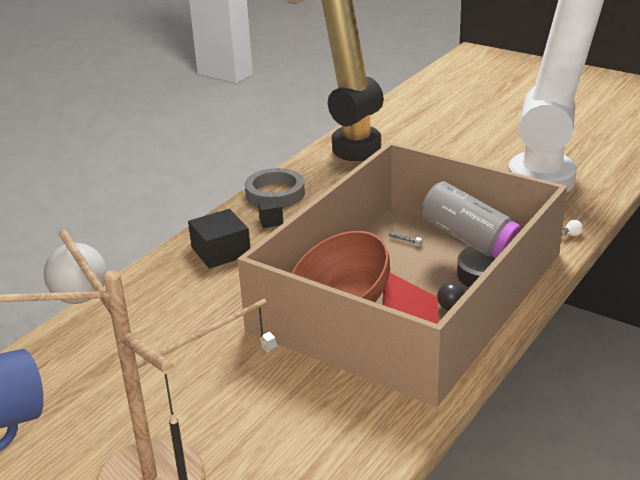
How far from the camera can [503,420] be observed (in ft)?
6.73

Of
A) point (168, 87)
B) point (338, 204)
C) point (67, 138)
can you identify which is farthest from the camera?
point (168, 87)

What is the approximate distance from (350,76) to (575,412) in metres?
0.93

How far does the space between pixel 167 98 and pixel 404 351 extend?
8.764 feet

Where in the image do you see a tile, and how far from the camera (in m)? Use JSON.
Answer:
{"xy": [410, 299], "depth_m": 1.268}

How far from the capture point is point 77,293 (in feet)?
2.94

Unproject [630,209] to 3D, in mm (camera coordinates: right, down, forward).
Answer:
(517, -51, 1559)

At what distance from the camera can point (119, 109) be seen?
140.12 inches

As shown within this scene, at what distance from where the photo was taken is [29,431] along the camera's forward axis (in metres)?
1.15

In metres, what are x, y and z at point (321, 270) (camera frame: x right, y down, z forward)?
(0.002, 0.043, 1.329)

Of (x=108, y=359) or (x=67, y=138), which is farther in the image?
(x=67, y=138)

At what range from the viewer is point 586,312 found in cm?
236.9

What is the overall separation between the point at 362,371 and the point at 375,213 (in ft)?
1.27

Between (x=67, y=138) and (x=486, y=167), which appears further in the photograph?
(x=67, y=138)

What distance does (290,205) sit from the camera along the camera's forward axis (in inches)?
62.67

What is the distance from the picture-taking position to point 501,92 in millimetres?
1962

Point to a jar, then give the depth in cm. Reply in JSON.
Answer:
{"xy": [468, 219], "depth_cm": 133.9}

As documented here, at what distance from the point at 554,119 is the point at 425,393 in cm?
58.0

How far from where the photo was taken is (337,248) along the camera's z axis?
1.33 m
